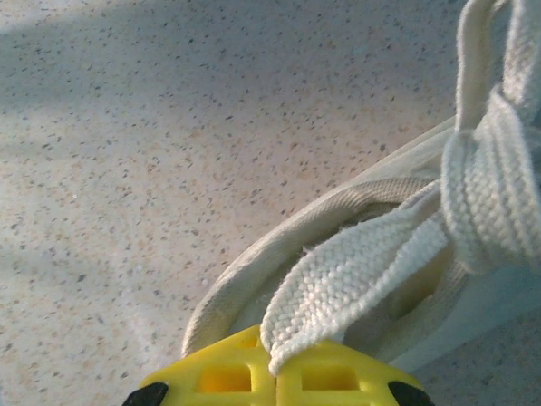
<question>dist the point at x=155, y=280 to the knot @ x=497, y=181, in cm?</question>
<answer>17.8 cm</answer>
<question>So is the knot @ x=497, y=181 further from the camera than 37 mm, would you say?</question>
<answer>yes</answer>
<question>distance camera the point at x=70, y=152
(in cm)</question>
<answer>23.9 cm</answer>
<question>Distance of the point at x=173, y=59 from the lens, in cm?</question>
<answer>25.3 cm</answer>
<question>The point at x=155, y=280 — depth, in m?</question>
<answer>0.201 m</answer>
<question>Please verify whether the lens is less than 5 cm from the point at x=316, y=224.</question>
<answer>no</answer>
